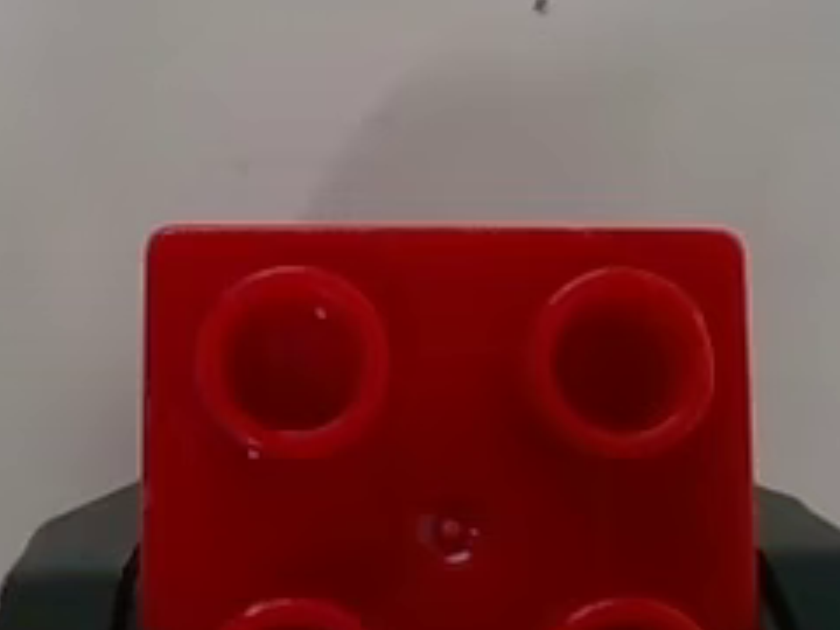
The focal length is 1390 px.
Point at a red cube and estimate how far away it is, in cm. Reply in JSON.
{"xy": [449, 593], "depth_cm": 7.3}
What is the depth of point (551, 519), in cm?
7.3
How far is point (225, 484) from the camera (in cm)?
7.4
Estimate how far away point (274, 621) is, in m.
0.07
